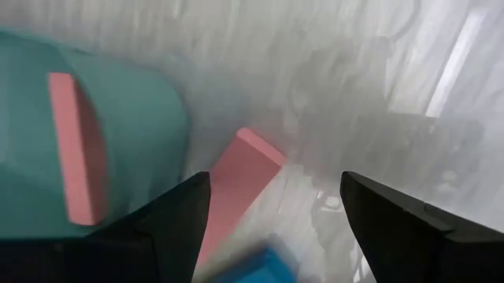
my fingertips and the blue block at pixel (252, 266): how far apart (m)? 0.053 m.
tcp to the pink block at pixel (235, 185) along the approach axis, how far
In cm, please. 0.6 cm.
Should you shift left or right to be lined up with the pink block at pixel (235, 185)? Left.
